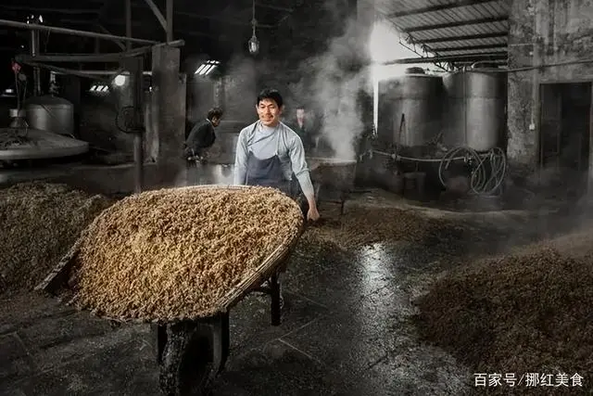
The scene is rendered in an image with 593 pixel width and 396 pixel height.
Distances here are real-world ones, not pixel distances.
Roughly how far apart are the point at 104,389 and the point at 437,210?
7494 millimetres

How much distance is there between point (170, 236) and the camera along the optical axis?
116 inches

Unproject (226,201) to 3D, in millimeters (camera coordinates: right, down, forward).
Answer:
(-509, 27, 3299)

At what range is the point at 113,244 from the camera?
2953 millimetres

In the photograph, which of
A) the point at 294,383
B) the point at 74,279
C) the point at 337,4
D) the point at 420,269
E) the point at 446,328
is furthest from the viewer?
the point at 337,4

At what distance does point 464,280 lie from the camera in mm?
4812

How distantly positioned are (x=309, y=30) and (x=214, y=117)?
610cm

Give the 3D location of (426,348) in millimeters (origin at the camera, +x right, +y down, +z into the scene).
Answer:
(1124, 1296, 3918)

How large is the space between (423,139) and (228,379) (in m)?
12.5

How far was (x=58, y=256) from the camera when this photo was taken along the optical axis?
5254 mm

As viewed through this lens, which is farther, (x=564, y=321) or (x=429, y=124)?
(x=429, y=124)

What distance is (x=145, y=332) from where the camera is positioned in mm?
4180

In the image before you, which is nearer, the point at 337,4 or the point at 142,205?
the point at 142,205

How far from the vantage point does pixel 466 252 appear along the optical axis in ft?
21.3

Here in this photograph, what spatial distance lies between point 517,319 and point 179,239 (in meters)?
3.02

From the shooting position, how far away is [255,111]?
15203mm

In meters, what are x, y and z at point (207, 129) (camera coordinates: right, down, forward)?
(-1.79, -1.37, 9.07)

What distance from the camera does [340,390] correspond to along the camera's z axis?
11.0ft

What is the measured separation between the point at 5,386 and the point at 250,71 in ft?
43.0

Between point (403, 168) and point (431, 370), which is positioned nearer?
point (431, 370)

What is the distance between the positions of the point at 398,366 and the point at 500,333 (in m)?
0.94

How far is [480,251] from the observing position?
653 cm

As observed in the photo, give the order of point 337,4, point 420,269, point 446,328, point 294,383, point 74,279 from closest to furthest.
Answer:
point 74,279
point 294,383
point 446,328
point 420,269
point 337,4
